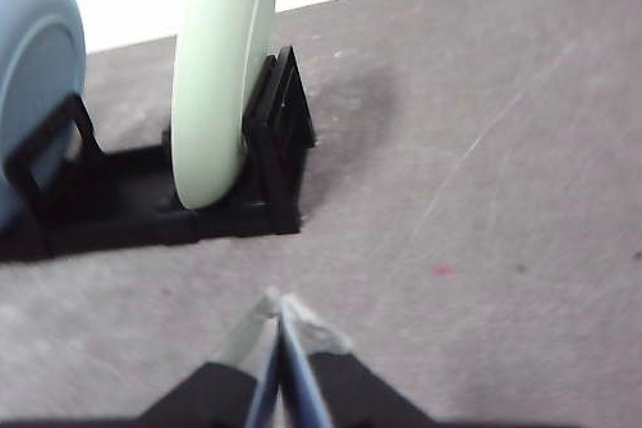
Q: left or right for the plate at pixel (3,58)
A: left
Q: How far is the plate at pixel (3,58) from where the picture was taken, in meters? A rough figure will do.
A: 0.33 metres
